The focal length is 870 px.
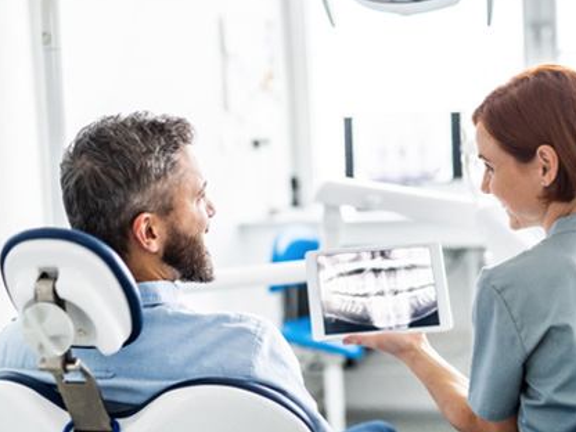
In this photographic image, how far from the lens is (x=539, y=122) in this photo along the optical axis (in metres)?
1.23

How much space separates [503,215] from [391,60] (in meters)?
2.34

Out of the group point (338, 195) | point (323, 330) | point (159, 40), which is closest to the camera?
point (323, 330)

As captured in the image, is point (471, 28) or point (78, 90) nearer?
point (78, 90)

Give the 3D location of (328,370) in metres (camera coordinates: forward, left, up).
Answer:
(3.30, -0.16, -0.59)

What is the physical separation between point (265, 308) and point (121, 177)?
261cm

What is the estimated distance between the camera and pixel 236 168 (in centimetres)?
354

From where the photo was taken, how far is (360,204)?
183 centimetres

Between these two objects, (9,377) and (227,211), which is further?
(227,211)

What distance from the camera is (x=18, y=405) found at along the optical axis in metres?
1.11

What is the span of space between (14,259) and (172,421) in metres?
0.26

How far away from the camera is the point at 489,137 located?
1292 millimetres

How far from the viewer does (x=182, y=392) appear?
1052 millimetres

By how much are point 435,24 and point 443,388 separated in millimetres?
2755

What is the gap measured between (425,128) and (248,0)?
0.97 meters

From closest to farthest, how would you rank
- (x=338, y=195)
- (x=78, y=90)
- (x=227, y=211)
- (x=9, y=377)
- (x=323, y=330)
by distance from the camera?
(x=9, y=377) < (x=323, y=330) < (x=338, y=195) < (x=78, y=90) < (x=227, y=211)

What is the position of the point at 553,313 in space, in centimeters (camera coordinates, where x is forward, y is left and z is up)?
(116, -36, -13)

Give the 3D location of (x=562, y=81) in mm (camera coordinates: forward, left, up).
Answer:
(1234, -396, 195)

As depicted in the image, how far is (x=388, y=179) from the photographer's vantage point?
3999 mm

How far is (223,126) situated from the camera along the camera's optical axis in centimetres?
341

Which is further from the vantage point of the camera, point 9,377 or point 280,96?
point 280,96

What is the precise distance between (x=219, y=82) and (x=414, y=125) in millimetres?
1015

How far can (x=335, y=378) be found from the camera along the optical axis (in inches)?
130
